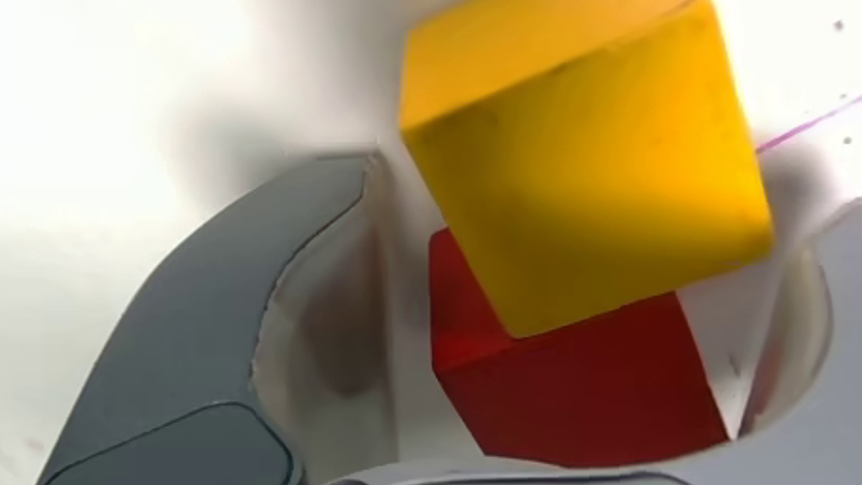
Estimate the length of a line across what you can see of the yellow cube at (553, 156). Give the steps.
Physical size ≈ 3.9 cm
Endpoints: (443, 210), (729, 72)
Size in pixels = √((729 - 443)² + (210 - 72)²) = 318 px
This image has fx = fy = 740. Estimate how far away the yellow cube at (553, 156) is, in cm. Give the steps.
Distance = focal length × physical size / size in pixels = 740 × 3.9 / 318 = 9.1 cm
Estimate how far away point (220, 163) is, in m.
0.146
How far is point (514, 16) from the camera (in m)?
0.106
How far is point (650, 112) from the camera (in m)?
0.090
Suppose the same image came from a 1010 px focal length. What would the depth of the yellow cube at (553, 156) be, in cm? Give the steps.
Distance = focal length × physical size / size in pixels = 1010 × 3.9 / 318 = 12.4 cm
